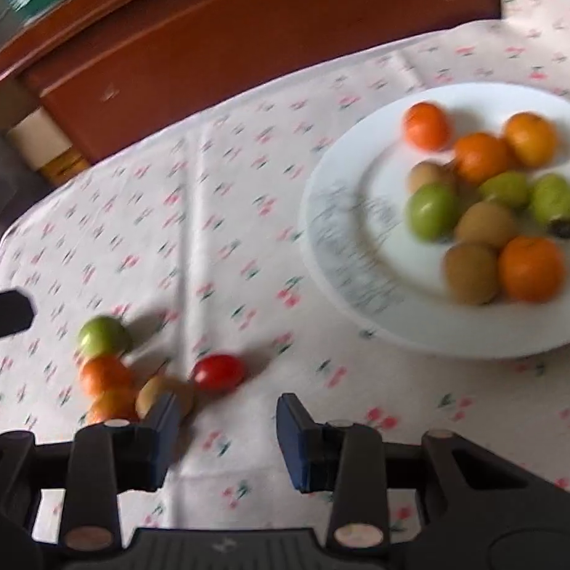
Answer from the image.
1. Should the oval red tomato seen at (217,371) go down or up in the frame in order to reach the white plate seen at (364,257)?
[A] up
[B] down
A
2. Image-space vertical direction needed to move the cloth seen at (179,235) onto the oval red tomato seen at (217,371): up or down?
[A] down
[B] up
A
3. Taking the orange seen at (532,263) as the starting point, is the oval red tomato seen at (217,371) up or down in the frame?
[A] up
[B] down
B
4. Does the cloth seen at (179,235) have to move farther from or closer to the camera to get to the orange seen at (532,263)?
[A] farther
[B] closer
B
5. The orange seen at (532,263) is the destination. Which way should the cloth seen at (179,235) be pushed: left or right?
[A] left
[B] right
B
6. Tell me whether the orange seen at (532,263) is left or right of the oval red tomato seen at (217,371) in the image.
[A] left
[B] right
B
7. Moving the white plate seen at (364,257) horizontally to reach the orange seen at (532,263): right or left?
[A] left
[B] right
B
